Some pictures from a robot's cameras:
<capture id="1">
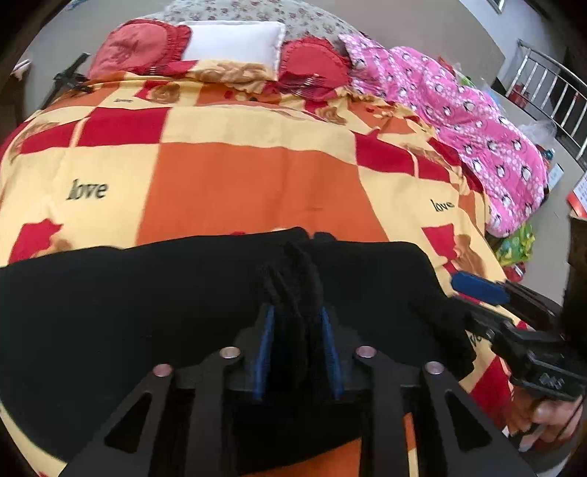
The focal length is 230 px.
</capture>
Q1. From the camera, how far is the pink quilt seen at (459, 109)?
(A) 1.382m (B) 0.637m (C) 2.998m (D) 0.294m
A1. B

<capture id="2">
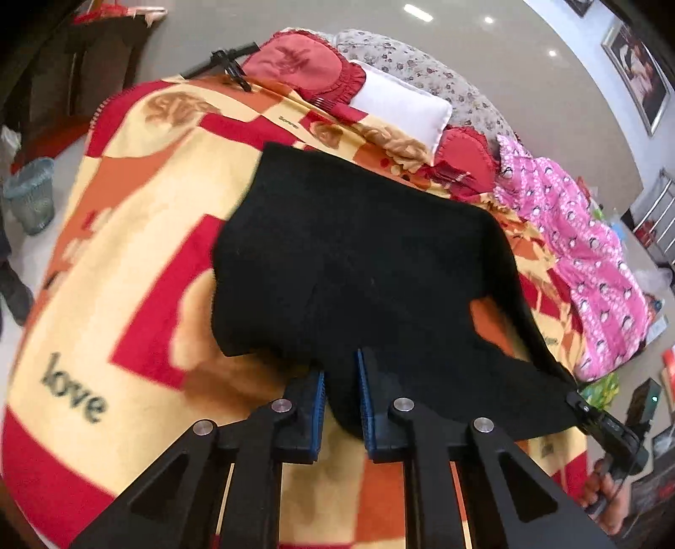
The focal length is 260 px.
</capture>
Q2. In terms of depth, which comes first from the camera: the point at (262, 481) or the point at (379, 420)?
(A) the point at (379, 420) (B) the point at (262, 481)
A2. B

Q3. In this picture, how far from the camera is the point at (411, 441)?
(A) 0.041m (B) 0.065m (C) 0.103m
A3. B

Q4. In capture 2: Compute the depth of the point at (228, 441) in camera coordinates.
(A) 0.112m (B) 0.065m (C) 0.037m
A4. B

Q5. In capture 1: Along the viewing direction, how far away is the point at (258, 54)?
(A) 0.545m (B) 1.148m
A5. A

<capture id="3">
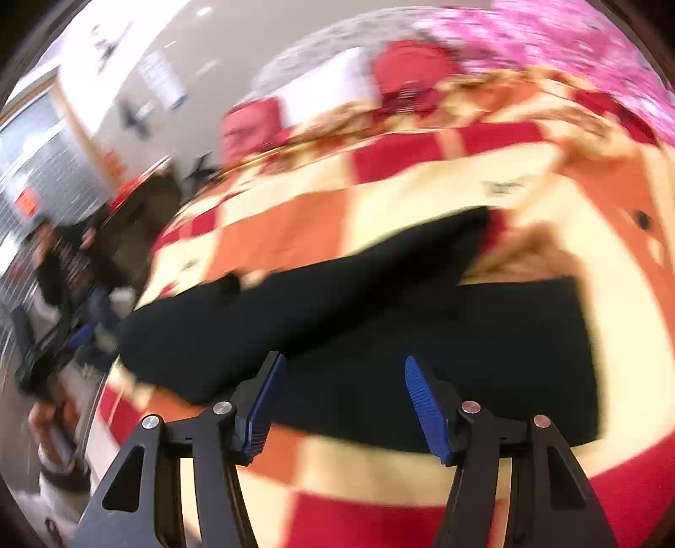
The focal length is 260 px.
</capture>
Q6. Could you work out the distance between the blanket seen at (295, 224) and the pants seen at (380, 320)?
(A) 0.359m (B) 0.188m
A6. B

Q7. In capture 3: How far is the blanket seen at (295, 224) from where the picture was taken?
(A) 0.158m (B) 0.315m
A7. B

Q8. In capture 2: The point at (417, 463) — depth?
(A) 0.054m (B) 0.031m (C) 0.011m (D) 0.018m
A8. A

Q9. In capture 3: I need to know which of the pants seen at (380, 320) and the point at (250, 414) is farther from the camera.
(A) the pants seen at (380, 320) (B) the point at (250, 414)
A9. A

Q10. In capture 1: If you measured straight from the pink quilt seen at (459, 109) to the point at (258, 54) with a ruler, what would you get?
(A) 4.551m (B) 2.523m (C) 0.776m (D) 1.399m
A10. C

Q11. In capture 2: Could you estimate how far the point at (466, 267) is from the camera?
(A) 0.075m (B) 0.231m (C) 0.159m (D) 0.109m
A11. B

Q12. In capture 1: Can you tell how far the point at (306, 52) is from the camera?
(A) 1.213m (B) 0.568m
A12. B

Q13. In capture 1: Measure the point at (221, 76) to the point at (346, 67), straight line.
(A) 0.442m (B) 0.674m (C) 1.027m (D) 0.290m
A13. A

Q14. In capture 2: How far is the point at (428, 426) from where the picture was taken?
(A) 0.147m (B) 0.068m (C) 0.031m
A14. B

